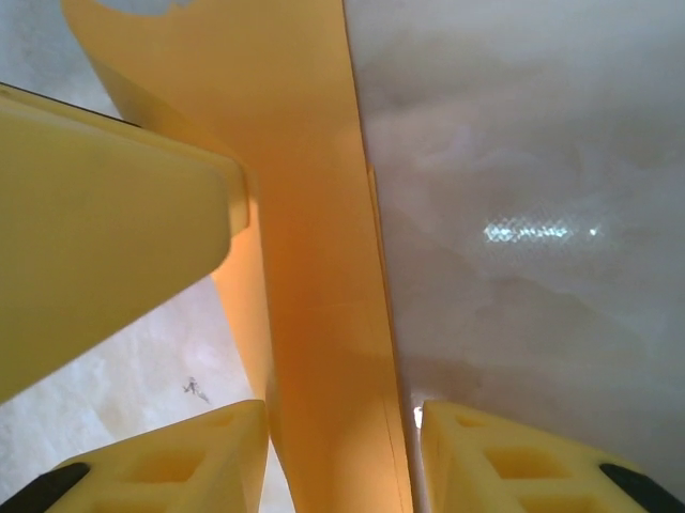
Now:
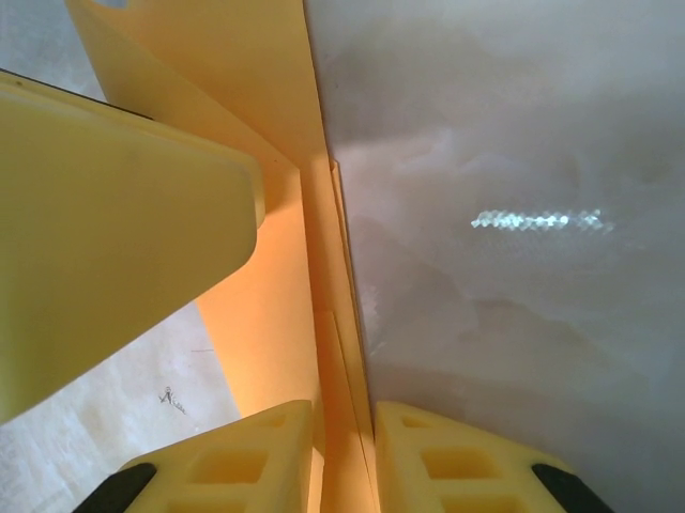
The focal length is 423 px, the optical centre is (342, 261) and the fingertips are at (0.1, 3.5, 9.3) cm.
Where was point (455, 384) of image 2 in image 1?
[475, 359]
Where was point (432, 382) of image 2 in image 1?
[455, 358]
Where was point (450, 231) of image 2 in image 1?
[467, 218]
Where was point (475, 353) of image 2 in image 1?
[492, 328]
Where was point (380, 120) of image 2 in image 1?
[404, 120]
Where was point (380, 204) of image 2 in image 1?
[405, 196]
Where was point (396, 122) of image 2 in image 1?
[419, 122]
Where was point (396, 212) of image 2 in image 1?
[419, 202]
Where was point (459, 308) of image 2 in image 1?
[476, 287]
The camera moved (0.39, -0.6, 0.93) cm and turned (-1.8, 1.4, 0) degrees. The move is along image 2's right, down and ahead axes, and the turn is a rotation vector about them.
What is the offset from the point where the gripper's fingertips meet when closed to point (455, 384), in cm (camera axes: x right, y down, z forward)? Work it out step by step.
In image 1: (475, 359)
Lens distortion: small
With the camera's turn undone = (475, 359) rotated by (1.8, -1.4, 0) degrees = (463, 344)
Disparity in y = 344 - 384 = -40 px
Pixels from centre = 344 - 261 = 83 px
Depth = (focal length * move down - pixels from centre * move ahead) / disparity = (423 * (-0.6) - 83 * 0.93) / (-40) = (-253.8 - 77.19) / (-40) = -330.99 / (-40) = 8.3 cm
Right of the camera = (x - centre x) * depth / focal length = (455 - 342) * 8.3 / 423 = 2.2 cm
Down from the camera = (y - centre y) * depth / focal length = (384 - 261) * 8.3 / 423 = 2.4 cm
From the fingertips = (right, down, depth) - fingertips = (2.2, 2.4, 8.3) - (0.1, 3.5, 9.3) = (2.1, -1.1, -1.0) cm
Between the fingers? maybe
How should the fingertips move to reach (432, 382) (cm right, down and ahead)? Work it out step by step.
In image 1: (455, 358)
Lens distortion: small
With the camera's turn undone = (455, 358) rotated by (1.8, -1.4, 0) degrees = (443, 344)
Disparity in y = 344 - 382 = -38 px
Pixels from centre = 344 - 261 = 83 px
Depth = (focal length * move down - pixels from centre * move ahead) / disparity = (423 * (-0.6) - 83 * 0.93) / (-38) = (-253.8 - 77.19) / (-38) = -330.99 / (-38) = 8.7 cm
Right of the camera = (x - centre x) * depth / focal length = (432 - 342) * 8.7 / 423 = 1.9 cm
Down from the camera = (y - centre y) * depth / focal length = (382 - 261) * 8.7 / 423 = 2.5 cm
From the fingertips = (right, down, depth) - fingertips = (1.9, 2.5, 8.7) - (0.1, 3.5, 9.3) = (1.8, -1.0, -0.6) cm
Between the fingers? maybe
